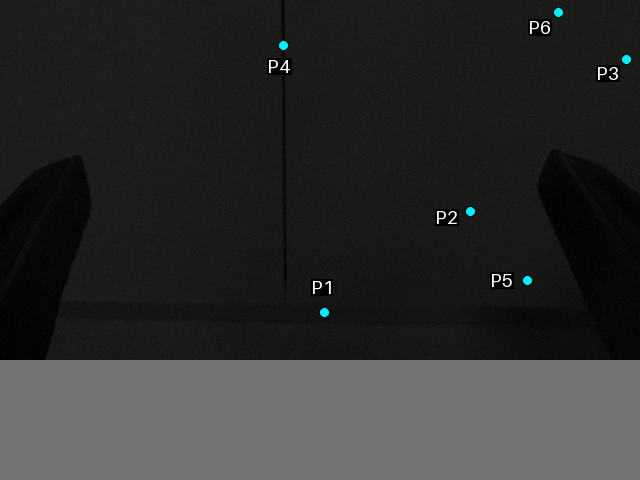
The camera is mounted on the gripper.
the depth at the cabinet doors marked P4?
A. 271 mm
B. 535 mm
B.
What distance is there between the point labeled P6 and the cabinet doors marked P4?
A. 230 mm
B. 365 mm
A.
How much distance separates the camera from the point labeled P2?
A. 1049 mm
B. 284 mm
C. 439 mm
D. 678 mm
D.
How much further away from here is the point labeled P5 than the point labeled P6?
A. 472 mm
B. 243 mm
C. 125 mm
B.
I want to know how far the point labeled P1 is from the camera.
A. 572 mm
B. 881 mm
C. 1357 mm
B.
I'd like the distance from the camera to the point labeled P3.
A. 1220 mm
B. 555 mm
B.
